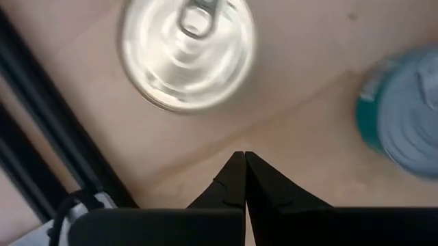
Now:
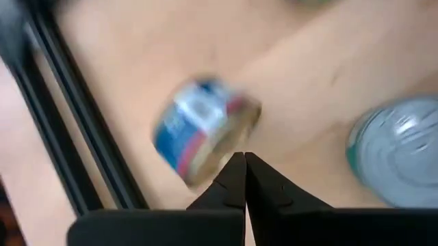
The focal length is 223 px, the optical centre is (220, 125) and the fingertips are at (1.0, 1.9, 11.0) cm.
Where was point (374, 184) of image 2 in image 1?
[391, 145]
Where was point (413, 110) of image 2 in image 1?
out of view
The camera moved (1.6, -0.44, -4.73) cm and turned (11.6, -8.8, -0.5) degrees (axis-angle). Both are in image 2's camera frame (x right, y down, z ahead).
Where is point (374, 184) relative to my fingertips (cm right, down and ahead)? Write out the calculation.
In image 1: (391, 145)
Lens distortion: small
Without the rotation = (391, 145) rotated by (-11.6, 8.8, 0.5) degrees = (463, 201)
Shift in x = 463 − 374 = 89 px
Pixels from centre = 463 − 220 = 243 px
Depth = (focal length × move right − pixels from centre × move ahead) ÷ shift = (223 × 1.6 − 243 × (-4.73)) ÷ 89 = (356.8 − (-1149.39)) ÷ 89 = 1506.19 ÷ 89 = 16.9 cm
Right of the camera ≈ 11.8 cm
Down from the camera ≈ 4.6 cm
Offset = (right, down, depth) − fingertips = (11.8, 4.6, 16.9) − (1.0, 1.9, 11.0) = (10.8, 2.7, 5.9) cm
Is that point where the fingertips would close? no
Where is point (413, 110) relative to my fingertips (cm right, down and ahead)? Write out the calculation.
In image 1: out of view, so can't triangulate
Depth by eye ≈ 16.2 cm
Right of the camera ≈ 14.2 cm
Down from the camera ≈ -1.1 cm
Offset = (right, down, depth) − fingertips = (14.2, -1.1, 16.2) − (1.0, 1.9, 11.0) = (13.2, -3.0, 5.2) cm
Is that point where the fingertips would close? no
